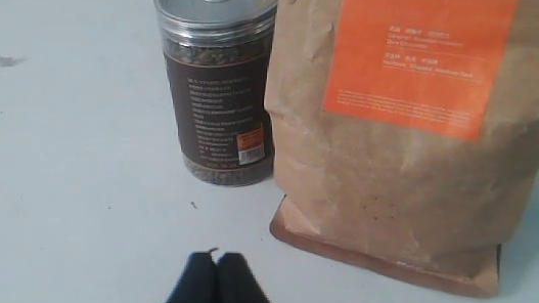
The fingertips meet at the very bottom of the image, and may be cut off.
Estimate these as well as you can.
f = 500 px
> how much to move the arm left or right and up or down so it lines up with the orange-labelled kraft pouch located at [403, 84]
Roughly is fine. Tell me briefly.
Shift it 79 millimeters right and 25 millimeters up.
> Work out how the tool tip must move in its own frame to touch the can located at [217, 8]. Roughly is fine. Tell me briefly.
Approximately 2 millimeters right, 50 millimeters up and 182 millimeters forward.
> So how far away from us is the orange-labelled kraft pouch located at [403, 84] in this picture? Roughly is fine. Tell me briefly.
The depth is 212 millimeters.
